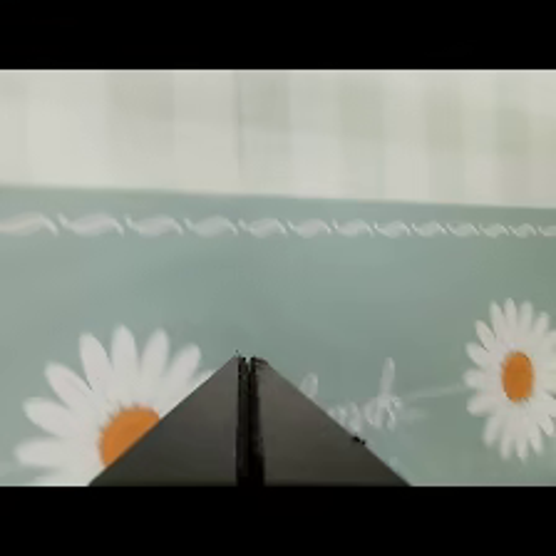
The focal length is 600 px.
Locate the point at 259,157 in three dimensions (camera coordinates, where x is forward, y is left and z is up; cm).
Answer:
(36.8, 0.0, 8.0)

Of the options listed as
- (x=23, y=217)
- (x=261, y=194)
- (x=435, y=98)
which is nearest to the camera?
(x=23, y=217)

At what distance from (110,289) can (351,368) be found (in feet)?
0.56

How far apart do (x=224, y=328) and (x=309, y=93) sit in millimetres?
163

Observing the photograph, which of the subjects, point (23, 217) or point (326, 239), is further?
point (326, 239)

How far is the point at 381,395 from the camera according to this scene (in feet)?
1.34

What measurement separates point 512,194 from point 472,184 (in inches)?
1.83

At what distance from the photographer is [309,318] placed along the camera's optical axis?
383 millimetres

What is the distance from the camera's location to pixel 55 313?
0.31 meters

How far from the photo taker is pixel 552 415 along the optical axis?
0.49 metres

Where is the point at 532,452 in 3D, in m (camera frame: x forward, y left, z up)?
(0.479, -0.220, -0.133)

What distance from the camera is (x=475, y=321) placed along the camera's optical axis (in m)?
0.46

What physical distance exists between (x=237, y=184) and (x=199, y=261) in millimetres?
53

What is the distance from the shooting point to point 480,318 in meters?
0.46

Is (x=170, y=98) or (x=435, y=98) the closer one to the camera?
(x=170, y=98)

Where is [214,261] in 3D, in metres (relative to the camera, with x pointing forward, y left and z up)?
(0.352, 0.026, 0.015)

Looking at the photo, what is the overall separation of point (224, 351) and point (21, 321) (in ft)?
0.38

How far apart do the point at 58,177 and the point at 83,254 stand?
1.63 inches

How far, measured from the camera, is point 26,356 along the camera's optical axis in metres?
0.30

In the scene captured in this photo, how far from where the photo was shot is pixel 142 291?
330mm

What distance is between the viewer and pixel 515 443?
47.0cm

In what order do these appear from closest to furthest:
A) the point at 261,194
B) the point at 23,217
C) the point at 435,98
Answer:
the point at 23,217 → the point at 261,194 → the point at 435,98

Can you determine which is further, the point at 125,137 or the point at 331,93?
the point at 331,93
